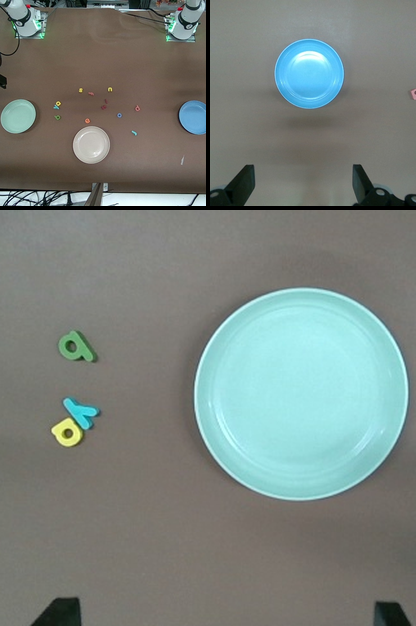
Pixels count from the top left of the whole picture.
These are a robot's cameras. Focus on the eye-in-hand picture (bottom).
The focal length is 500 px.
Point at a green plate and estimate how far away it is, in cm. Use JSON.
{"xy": [300, 393], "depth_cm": 48.2}
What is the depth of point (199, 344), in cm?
47.5
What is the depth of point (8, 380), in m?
0.48
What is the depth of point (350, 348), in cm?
47.1
